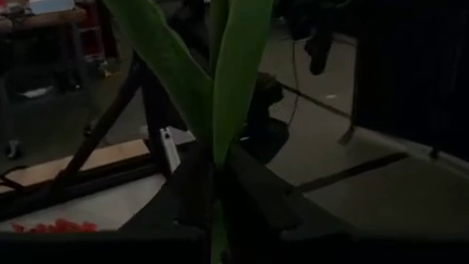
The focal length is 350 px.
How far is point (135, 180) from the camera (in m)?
0.727
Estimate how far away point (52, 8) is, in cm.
241.6
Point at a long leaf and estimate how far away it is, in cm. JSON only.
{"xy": [248, 28], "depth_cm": 9.9}
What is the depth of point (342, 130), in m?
2.572
